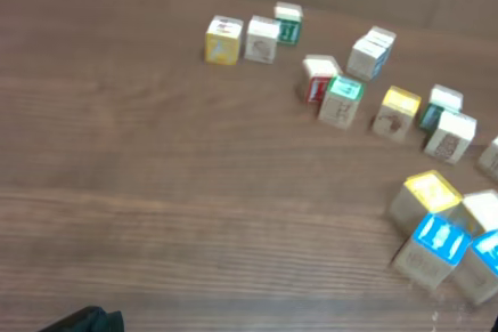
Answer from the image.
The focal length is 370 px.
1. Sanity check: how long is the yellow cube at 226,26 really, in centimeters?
Best guess, 4.5 centimeters.
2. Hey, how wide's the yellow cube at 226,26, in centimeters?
About 3.1 centimeters.
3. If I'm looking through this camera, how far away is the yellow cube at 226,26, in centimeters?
Its depth is about 35.8 centimeters.
